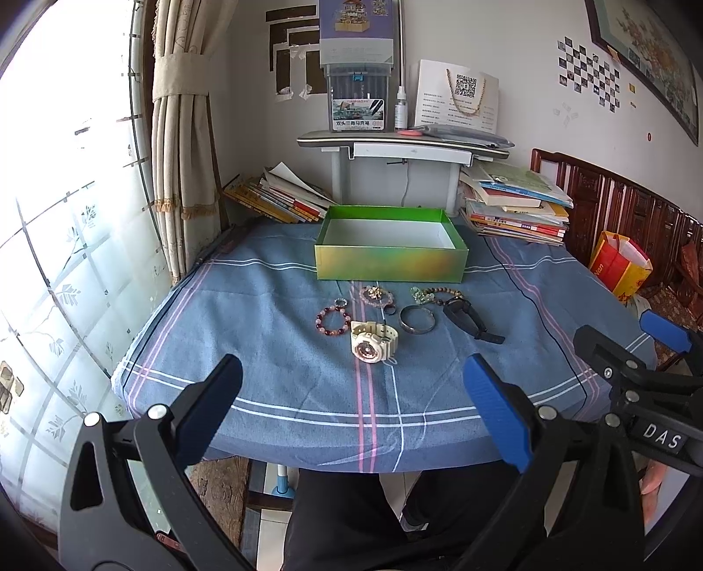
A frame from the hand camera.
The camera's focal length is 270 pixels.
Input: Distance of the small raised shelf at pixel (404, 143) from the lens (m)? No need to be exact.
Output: 0.48 metres
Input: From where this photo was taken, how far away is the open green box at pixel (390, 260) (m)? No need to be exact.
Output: 0.47 metres
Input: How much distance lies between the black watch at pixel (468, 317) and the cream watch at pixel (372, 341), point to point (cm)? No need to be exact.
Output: 19 centimetres
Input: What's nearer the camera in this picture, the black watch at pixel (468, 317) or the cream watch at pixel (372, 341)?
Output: the cream watch
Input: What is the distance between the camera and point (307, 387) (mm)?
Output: 315 millimetres
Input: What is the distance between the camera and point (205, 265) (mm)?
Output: 549 millimetres
